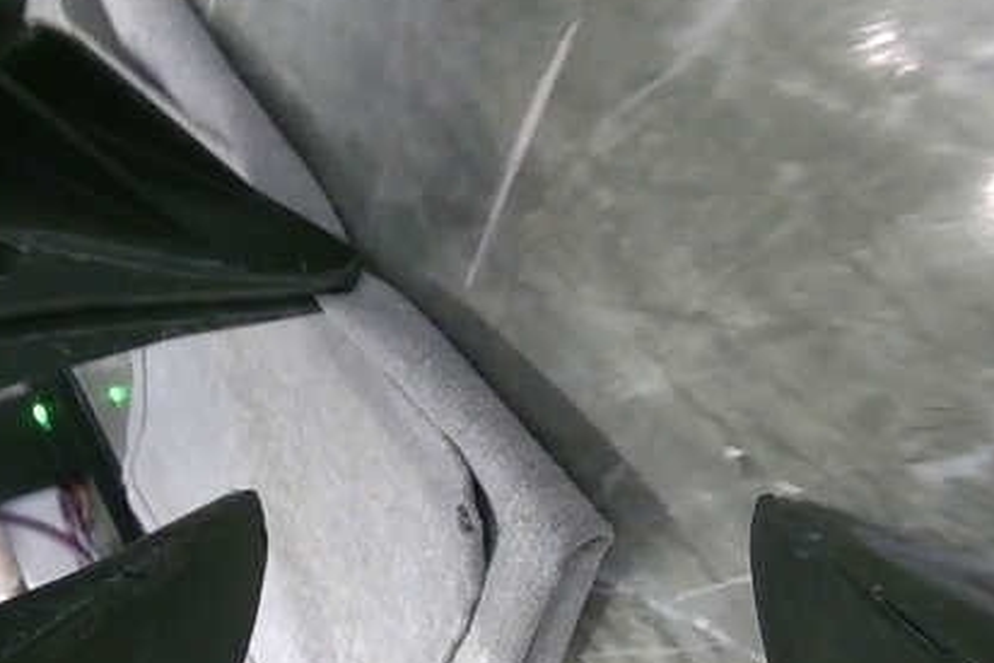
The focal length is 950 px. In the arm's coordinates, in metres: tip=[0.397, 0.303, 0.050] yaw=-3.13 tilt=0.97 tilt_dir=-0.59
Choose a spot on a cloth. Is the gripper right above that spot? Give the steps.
Cloth: at (435, 546)
Spot straight below the gripper: (655, 460)
Gap right in the image ≈ -0.060 m
Gap up in the image ≈ -0.042 m
Image right, in the arm's axes = (cos(yaw), sin(yaw)) = (cos(-3.13), sin(-3.13)) = (-1.000, -0.012)
Image up, in the arm's axes = (-sin(yaw), cos(yaw)) = (0.012, -1.000)
Move = gap right × image right + gap up × image up = -0.060 × (-1.000, -0.012) + (-0.042) × (0.012, -1.000) = (0.059, 0.043) m
Target = tip + move = (0.397, 0.303) + (0.059, 0.043) = (0.456, 0.346) m
Distance to move = √(0.059² + 0.043²) = 0.073 m
Lined up (within 0.02 m)? 0.073 ≥ 0.02, so no
